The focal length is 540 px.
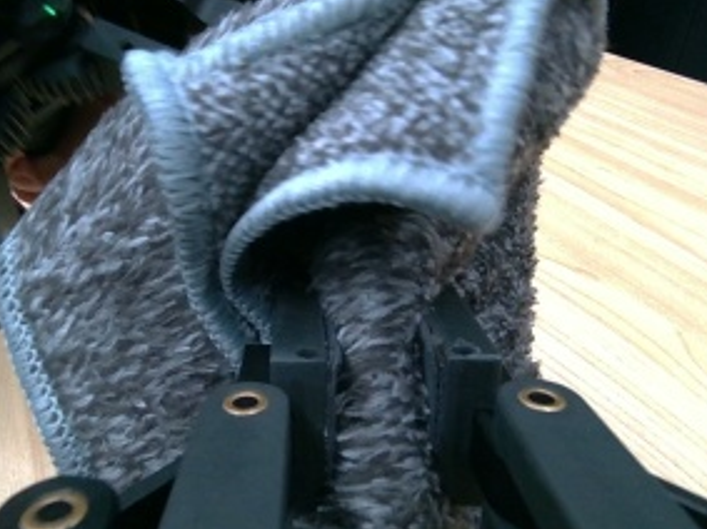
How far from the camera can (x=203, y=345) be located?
9.1cm

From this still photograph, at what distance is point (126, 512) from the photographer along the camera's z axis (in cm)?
6.2

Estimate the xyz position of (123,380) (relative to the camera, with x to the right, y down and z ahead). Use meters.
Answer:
(-0.040, 0.020, 0.091)

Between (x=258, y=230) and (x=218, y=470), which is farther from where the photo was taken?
(x=258, y=230)

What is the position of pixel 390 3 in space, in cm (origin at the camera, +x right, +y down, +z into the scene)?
(0.6, -4.0, 8.5)

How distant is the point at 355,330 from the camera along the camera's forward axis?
0.09 meters

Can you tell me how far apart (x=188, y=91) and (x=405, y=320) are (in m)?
0.05

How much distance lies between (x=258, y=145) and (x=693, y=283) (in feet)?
0.88

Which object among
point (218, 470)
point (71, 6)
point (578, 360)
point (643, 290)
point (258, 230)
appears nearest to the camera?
point (218, 470)

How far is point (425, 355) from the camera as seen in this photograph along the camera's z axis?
0.09m

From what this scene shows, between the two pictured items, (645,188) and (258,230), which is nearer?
(258,230)

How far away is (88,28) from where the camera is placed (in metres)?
0.13

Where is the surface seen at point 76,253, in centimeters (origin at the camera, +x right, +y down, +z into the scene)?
(-4.6, -0.2, 8.7)

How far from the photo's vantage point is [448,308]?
0.302 feet

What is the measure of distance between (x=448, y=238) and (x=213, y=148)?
41 millimetres

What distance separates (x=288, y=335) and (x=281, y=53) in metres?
0.04

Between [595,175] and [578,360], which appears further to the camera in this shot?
[595,175]

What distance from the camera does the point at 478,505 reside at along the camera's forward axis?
8.3cm

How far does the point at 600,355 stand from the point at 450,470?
189 millimetres

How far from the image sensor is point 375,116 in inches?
3.13

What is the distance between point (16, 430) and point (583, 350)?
25.3 cm

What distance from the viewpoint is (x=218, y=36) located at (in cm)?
8.5

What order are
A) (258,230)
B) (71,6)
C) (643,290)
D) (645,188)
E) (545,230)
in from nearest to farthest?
(258,230), (71,6), (643,290), (545,230), (645,188)
